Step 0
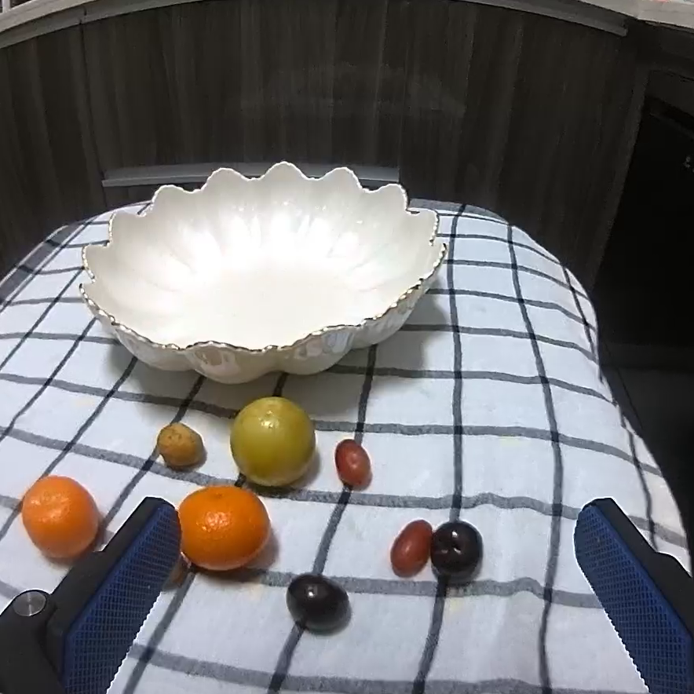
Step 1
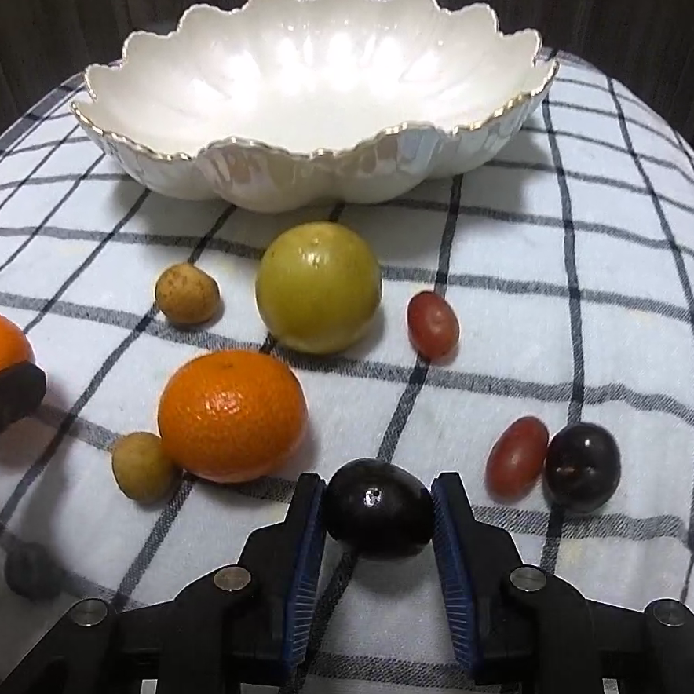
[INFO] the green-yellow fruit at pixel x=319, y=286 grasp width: 4.6 cm
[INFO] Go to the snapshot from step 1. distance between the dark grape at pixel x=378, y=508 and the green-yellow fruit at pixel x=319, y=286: 8.1 cm
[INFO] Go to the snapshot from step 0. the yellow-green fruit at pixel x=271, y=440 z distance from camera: 24.2 cm
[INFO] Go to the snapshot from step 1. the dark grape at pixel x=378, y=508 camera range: 10.8 cm
